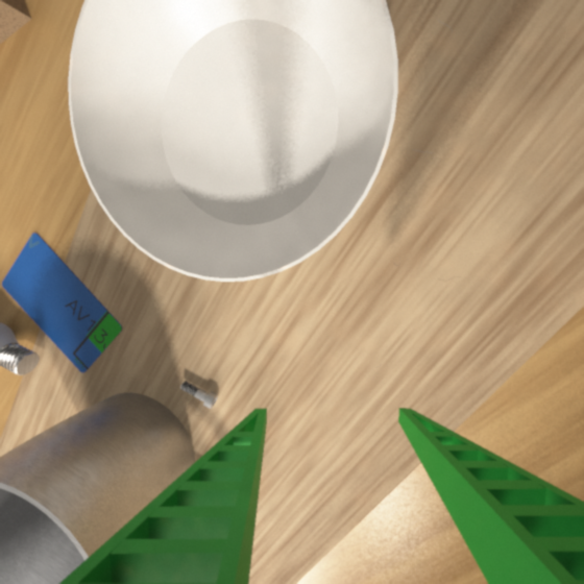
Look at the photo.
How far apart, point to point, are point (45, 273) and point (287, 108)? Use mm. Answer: 189
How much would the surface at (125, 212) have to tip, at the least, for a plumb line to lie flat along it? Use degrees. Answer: 22
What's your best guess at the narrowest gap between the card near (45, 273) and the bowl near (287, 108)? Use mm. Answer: 79
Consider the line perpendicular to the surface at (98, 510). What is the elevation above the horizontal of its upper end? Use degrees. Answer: 1
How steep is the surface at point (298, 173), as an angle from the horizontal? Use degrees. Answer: 0
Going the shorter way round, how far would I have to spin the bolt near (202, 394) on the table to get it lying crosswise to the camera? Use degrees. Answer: 23
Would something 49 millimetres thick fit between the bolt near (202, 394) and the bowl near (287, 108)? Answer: Yes.
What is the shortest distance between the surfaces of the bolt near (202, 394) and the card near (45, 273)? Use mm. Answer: 54
